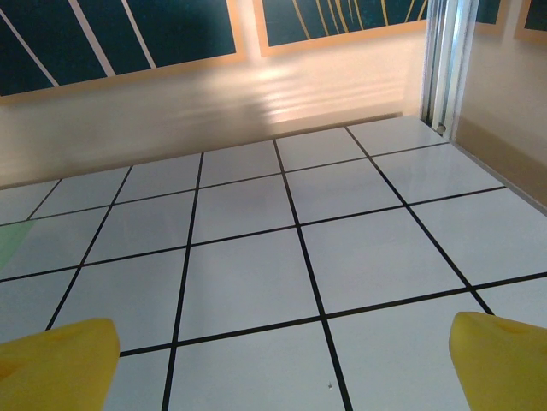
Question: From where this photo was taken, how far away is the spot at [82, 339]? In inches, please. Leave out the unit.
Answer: 3.1

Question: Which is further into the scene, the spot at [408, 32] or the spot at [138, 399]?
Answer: spot at [408, 32]

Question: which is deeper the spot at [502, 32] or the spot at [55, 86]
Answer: spot at [55, 86]

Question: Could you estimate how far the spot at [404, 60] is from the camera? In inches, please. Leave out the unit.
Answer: 18.2

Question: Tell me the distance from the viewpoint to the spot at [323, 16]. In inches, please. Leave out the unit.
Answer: 16.6

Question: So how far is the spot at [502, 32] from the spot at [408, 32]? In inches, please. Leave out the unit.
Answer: 4.4

